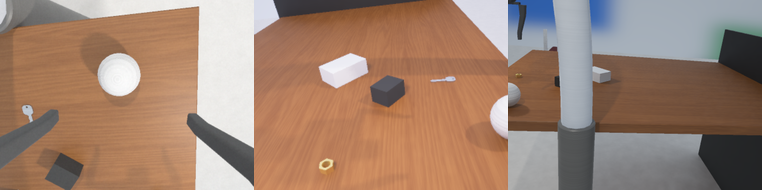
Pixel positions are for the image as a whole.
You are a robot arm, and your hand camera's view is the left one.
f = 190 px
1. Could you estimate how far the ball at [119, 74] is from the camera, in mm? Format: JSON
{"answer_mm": 259}
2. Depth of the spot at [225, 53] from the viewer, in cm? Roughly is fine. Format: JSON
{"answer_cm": 100}
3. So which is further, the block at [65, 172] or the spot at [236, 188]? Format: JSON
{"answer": "spot at [236, 188]"}
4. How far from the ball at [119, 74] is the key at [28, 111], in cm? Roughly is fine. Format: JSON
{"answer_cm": 21}
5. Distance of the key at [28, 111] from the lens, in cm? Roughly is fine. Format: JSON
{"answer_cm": 35}
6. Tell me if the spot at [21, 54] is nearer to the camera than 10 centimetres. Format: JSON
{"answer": false}
